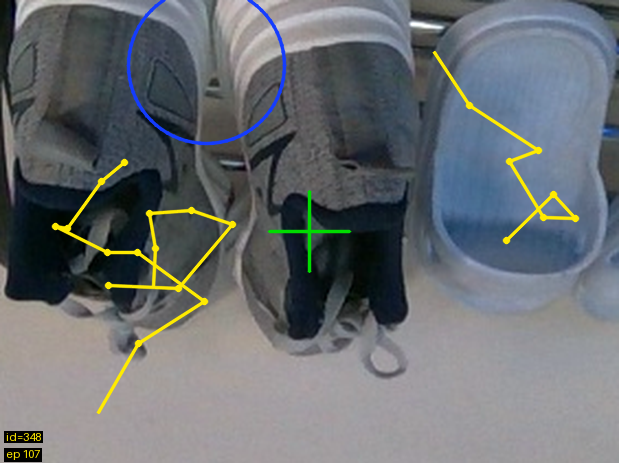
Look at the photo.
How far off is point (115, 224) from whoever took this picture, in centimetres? 32.1 cm
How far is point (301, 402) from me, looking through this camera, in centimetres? 48.2 cm
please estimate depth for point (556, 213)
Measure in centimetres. 46.0 cm
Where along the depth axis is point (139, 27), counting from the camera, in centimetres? 31.2 cm
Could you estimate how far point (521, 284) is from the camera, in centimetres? 45.6 cm
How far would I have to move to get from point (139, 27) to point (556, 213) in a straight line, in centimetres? 25.0 cm
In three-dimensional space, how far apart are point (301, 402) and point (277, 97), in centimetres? 21.4 cm
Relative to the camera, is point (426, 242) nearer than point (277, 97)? no
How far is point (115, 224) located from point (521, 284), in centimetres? 22.8 cm
